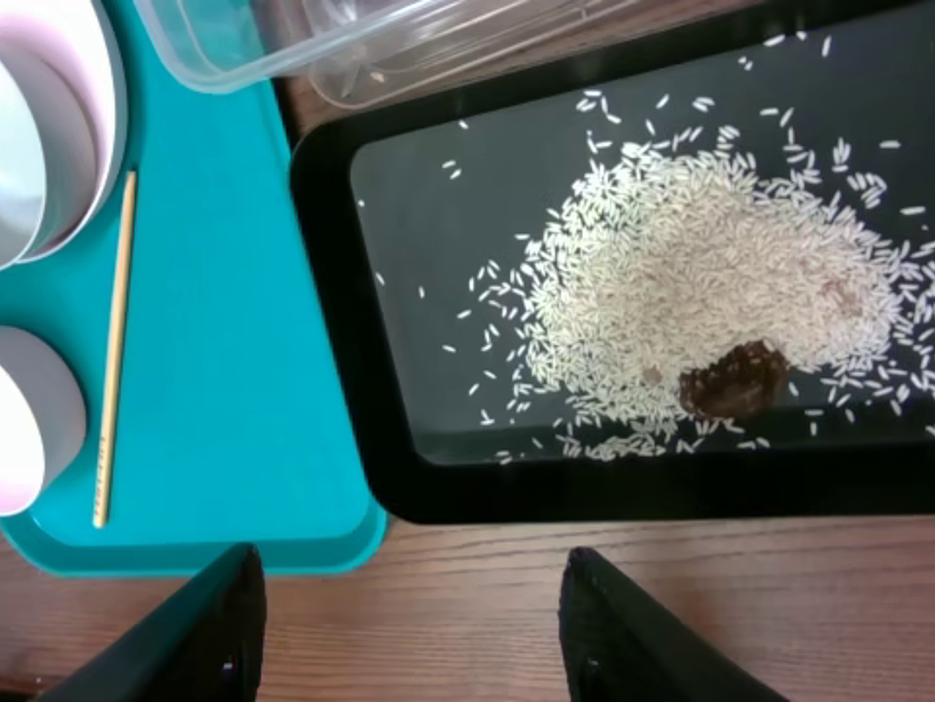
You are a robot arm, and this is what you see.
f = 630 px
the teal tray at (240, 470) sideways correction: left 102 mm
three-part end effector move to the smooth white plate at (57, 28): left 177 mm, then up 87 mm, then forward 277 mm
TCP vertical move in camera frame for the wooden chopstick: up
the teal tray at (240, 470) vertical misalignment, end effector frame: down 150 mm
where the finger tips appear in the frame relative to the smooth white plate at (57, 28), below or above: below
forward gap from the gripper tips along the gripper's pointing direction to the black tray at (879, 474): 142 mm
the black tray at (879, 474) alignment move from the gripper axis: right 192 mm, then down 83 mm
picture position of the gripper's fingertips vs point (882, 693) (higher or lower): higher
